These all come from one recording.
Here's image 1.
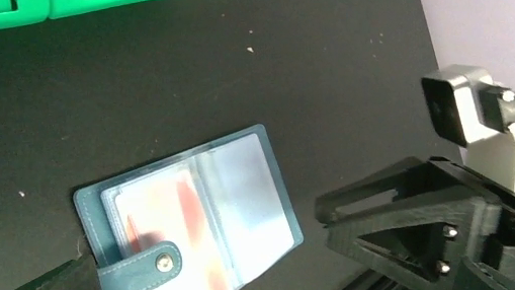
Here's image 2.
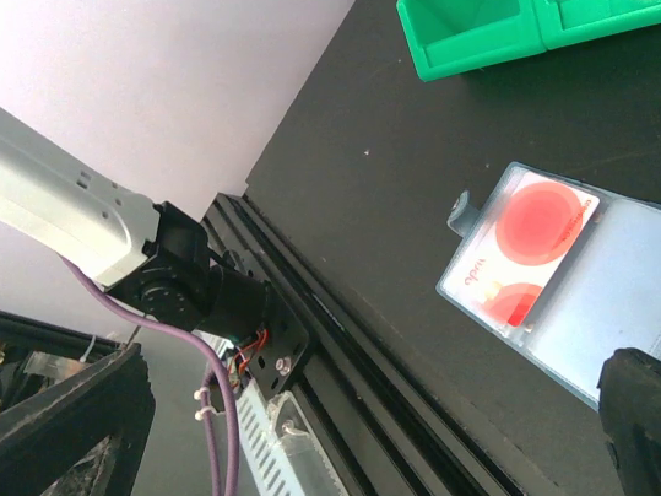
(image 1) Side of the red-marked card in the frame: left.
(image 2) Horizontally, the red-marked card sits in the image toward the right.
